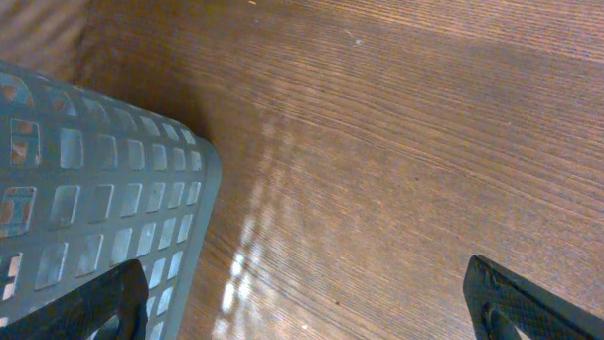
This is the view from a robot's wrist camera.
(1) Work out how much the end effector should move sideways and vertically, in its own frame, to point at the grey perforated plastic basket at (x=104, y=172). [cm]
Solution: 12.6 centimetres left; 2.2 centimetres down
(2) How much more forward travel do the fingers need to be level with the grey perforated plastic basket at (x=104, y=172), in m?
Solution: 0.105 metres
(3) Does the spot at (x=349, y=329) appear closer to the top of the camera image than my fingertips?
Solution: no
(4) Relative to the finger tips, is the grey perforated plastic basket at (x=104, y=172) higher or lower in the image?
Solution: higher
